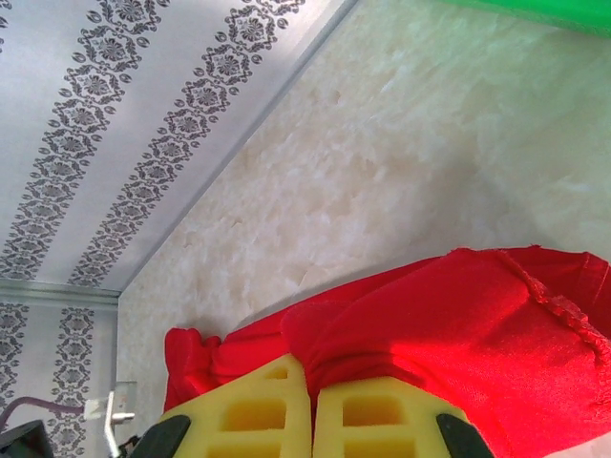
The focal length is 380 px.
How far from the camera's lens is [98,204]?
2.248ft

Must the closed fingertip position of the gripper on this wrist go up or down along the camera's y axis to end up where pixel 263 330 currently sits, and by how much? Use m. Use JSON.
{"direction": "down", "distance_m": 0.072}

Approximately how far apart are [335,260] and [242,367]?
0.157 meters

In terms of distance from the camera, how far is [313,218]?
1.388 ft

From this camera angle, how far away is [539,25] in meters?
0.277

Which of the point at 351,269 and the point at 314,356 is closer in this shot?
the point at 314,356

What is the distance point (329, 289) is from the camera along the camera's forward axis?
0.365m

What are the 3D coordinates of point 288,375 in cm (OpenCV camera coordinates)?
(-0.4, 3.0, 8.0)

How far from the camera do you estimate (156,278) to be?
74.2 centimetres

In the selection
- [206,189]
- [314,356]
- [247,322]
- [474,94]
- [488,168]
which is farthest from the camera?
[206,189]

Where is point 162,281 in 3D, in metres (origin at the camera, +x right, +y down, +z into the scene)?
(-0.272, 0.093, 0.713)

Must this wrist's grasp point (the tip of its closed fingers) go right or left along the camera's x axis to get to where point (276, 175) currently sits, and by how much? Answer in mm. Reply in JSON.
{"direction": "left", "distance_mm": 39}

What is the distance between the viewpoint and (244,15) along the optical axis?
1.528ft

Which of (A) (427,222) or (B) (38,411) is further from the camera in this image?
(B) (38,411)

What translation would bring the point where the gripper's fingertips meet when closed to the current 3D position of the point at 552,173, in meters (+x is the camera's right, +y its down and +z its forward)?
(0.166, -0.076, 0.158)

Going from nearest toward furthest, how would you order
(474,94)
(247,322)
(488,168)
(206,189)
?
(488,168) < (474,94) < (247,322) < (206,189)

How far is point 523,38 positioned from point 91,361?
38.50 inches

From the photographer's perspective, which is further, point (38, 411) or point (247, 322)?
point (38, 411)

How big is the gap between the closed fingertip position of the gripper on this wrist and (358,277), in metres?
0.270

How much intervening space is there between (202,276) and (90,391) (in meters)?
0.480

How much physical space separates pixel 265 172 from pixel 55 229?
1.551 ft

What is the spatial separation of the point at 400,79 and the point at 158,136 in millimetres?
393

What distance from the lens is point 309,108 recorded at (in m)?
0.472

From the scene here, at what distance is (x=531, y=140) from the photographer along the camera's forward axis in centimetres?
26.5

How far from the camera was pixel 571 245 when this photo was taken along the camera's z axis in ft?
0.770

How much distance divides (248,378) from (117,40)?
1.687ft

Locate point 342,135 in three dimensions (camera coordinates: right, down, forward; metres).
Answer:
(0.040, -0.107, 0.415)
